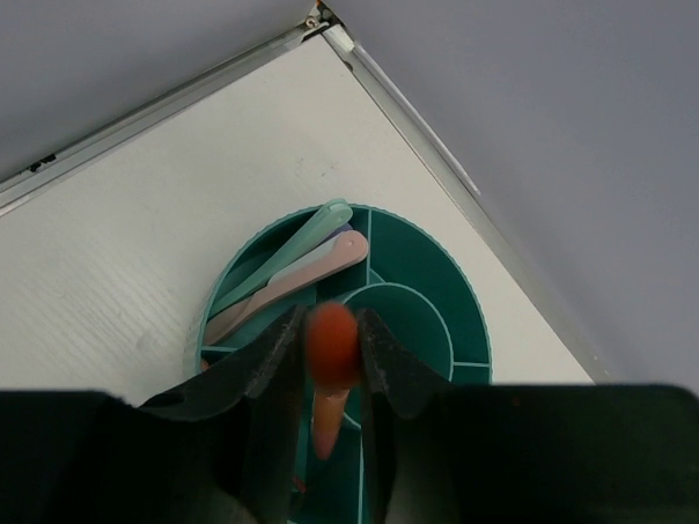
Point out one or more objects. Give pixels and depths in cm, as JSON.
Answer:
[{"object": "orange-red stick", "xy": [328, 379], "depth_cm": 12.4}, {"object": "round teal divided tub", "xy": [446, 281], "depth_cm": 24.7}]

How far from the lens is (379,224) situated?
0.236 metres

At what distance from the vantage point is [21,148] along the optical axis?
0.256 metres

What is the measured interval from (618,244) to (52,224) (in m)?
0.393

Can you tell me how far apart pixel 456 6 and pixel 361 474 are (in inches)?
12.29

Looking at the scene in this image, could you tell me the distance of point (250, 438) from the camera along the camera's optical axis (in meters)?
0.077

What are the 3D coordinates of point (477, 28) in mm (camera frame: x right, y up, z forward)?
(92, 167, 322)

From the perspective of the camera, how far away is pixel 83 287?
0.249 metres

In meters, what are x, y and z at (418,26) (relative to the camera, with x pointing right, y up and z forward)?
(0.054, 0.185, 0.353)

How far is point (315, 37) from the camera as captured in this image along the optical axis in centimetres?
35.7

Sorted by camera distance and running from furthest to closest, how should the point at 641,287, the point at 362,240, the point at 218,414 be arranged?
the point at 641,287
the point at 362,240
the point at 218,414

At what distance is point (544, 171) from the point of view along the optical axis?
35.9cm

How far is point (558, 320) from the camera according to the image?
416 millimetres

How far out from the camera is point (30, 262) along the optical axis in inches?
9.49

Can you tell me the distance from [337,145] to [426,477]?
0.316m

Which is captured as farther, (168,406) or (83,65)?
(83,65)

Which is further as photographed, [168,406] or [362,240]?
[362,240]

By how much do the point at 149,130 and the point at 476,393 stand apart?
11.84 inches
